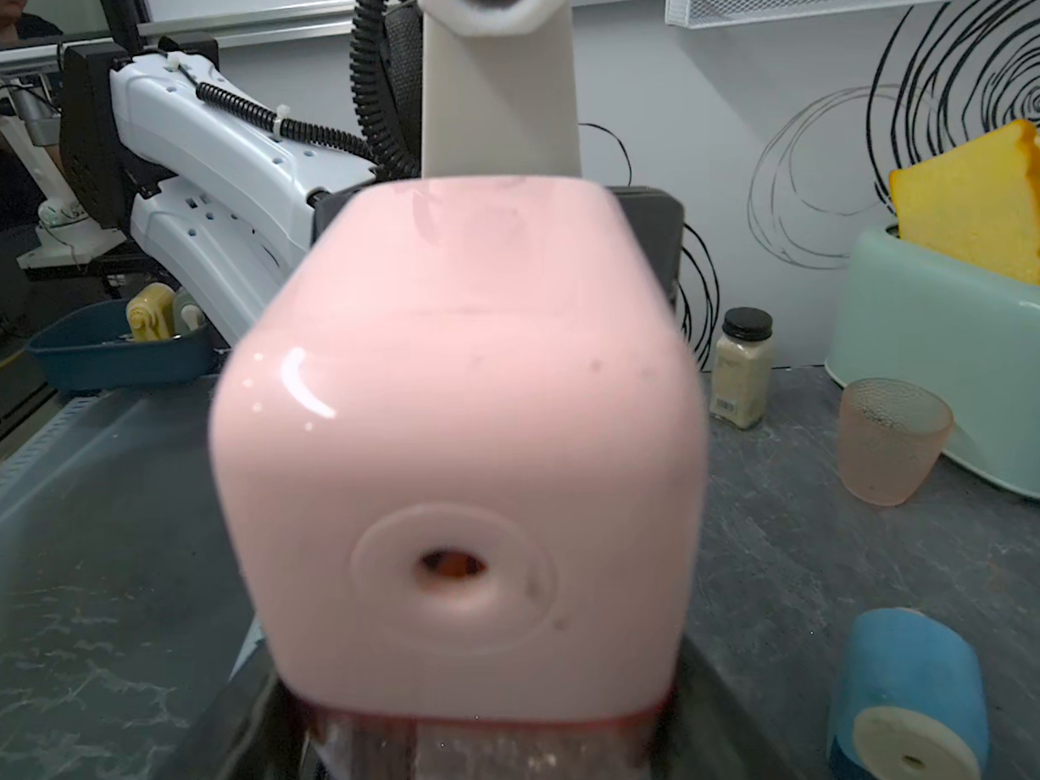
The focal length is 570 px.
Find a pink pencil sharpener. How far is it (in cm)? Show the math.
Pixel: (460, 416)
Edge pixels: (220, 497), (702, 497)
Size in the image = 702 - 220 = 482 px
True size ≈ 4.8 cm
Depth = focal length · true size / size in the image = 570 · 4.8 / 482 = 5.7 cm
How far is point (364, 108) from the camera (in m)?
0.20
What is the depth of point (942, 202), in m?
0.50
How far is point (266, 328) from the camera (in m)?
0.06
